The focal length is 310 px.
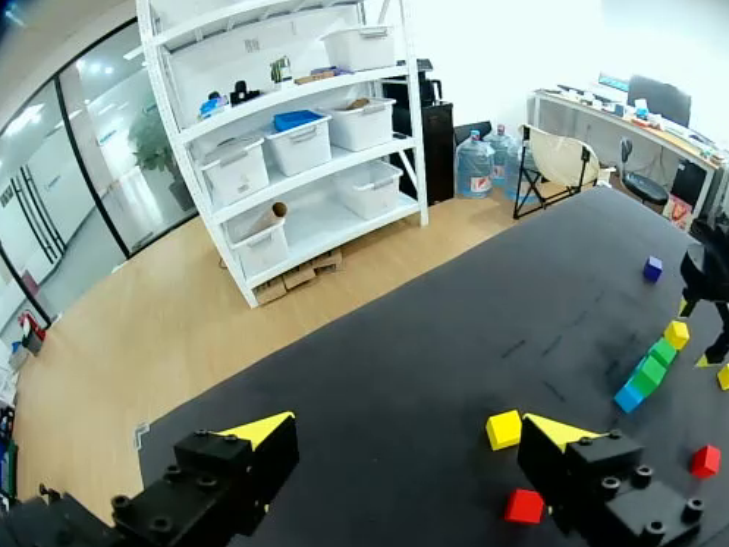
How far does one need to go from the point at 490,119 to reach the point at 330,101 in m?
1.430

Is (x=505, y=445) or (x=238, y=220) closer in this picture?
(x=505, y=445)

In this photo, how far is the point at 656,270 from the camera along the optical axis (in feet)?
1.172

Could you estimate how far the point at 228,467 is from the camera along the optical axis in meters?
0.063

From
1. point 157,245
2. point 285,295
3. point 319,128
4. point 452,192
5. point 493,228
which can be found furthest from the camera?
point 157,245

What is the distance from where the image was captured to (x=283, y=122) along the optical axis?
4.344 ft

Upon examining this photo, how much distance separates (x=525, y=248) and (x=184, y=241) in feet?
8.558

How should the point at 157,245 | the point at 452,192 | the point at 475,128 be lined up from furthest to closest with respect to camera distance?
the point at 157,245
the point at 475,128
the point at 452,192

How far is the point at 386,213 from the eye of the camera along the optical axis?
1.729 meters

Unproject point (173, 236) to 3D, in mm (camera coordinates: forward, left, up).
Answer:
(2446, 1763, 376)

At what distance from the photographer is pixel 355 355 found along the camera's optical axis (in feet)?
1.259

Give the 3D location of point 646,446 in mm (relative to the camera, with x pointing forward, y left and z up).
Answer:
(196, -314, -190)

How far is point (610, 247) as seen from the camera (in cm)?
45.4

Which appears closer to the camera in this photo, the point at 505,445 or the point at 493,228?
the point at 505,445

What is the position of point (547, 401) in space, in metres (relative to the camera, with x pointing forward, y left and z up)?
(0.282, -0.205, -0.142)

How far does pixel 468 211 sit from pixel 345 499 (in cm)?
189.5

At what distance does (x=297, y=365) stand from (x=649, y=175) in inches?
127.78

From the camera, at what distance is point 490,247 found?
50.2 cm

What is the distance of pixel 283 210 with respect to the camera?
1.365 metres

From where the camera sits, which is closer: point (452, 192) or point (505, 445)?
point (505, 445)

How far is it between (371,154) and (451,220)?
693mm

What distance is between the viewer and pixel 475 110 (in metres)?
2.143

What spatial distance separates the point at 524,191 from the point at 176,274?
8.111ft
